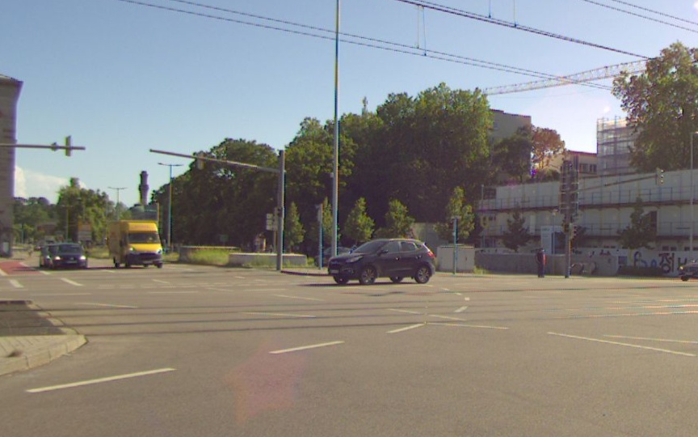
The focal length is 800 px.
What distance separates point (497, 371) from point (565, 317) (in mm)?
5995

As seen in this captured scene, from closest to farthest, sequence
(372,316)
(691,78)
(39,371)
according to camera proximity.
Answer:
1. (39,371)
2. (372,316)
3. (691,78)

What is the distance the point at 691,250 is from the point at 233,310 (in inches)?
2139

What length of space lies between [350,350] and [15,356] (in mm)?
3428

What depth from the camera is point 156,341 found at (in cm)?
982

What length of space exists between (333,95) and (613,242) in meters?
37.8

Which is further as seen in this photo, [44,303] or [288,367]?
[44,303]

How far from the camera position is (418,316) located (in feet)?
44.7

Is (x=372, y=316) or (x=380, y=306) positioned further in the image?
(x=380, y=306)

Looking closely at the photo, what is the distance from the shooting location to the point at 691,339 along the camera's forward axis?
10772mm

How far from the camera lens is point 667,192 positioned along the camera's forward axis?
65.0 meters

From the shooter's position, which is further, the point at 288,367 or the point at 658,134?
the point at 658,134

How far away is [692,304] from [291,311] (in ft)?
30.3

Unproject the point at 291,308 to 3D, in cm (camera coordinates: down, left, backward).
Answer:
(159, 102, -1484)

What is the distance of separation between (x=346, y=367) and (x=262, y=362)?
883mm

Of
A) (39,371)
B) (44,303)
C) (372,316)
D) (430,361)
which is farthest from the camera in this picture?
(44,303)

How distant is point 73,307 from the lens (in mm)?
14472

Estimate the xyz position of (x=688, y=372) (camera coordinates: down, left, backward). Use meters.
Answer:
(1.59, -3.65, -8.15)

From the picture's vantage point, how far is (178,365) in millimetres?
7990

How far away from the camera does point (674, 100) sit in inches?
2900

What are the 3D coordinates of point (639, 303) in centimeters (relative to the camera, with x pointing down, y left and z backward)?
(182, -644, -1695)

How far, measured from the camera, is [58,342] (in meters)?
9.28

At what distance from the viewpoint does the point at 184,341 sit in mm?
9926
